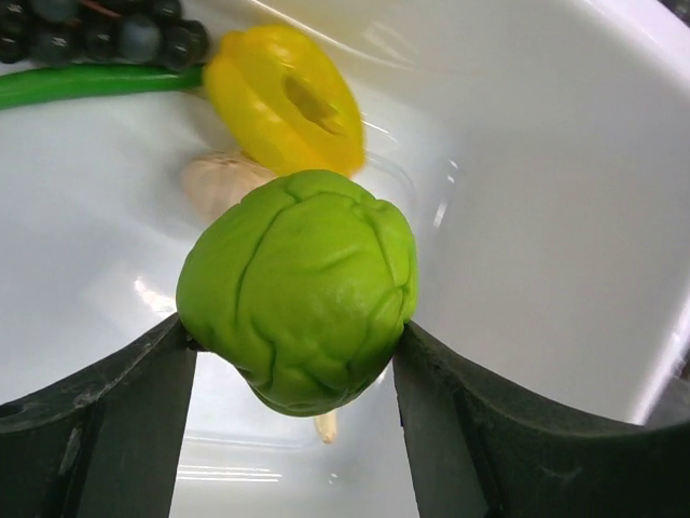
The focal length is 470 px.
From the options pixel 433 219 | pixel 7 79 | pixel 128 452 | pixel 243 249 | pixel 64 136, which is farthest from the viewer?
pixel 433 219

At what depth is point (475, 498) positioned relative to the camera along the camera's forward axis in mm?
78

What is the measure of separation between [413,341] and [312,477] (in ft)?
0.794

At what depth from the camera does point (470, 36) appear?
0.614 ft

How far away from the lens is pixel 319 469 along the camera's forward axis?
0.323m

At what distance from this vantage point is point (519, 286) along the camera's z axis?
0.266 meters

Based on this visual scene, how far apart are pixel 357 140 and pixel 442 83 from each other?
0.051m

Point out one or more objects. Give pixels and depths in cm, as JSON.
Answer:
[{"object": "green ball", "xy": [300, 285], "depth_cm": 10.9}]

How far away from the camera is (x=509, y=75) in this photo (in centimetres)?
20.6

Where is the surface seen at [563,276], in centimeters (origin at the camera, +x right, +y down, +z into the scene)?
(10.9, 0.9, 24.6)

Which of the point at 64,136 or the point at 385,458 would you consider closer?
the point at 64,136

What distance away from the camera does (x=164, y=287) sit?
0.249 m

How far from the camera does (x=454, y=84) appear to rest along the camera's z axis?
234 millimetres

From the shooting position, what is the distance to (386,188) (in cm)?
29.5

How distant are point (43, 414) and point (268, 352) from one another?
53mm

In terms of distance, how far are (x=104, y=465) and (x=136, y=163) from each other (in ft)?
0.614

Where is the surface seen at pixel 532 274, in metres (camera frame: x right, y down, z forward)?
(0.100, 0.009, 0.261)

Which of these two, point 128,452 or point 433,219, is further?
point 433,219
